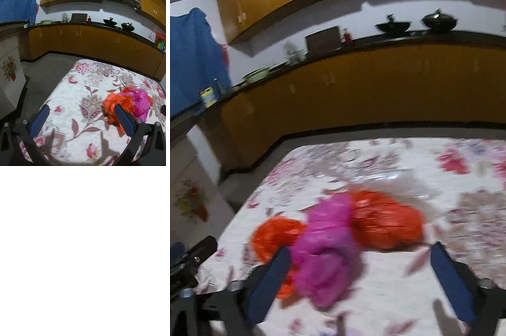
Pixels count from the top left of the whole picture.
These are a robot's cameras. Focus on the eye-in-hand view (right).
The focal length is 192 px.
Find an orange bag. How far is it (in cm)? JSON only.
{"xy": [386, 224], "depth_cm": 19.3}
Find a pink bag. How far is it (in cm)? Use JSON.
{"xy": [327, 256], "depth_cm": 15.9}
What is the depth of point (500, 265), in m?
0.15
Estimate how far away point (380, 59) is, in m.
1.18
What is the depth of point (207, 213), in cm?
68.5
